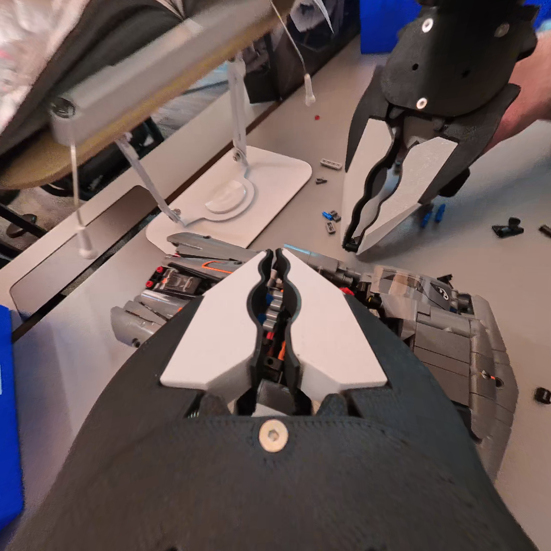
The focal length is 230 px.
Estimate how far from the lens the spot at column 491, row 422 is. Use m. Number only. 0.130
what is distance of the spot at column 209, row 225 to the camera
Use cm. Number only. 31.8
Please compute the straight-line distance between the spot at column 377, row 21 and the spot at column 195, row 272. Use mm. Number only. 565
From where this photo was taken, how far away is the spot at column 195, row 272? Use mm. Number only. 197
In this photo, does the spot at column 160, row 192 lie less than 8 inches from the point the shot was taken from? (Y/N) N
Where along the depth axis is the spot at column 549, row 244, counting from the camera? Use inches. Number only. 8.2
